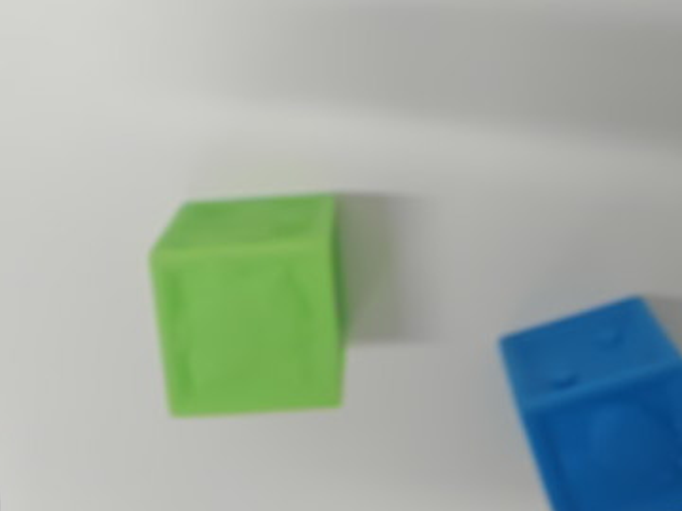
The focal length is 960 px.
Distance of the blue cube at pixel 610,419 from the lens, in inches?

Somewhere near 11.9 in.

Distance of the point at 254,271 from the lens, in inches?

Somewhere near 11.3 in.

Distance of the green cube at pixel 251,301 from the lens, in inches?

Somewhere near 11.4 in.

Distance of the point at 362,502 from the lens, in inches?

Somewhere near 14.6 in.

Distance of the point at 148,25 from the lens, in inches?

Somewhere near 12.5 in.

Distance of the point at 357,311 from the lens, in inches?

Somewhere near 13.7 in.

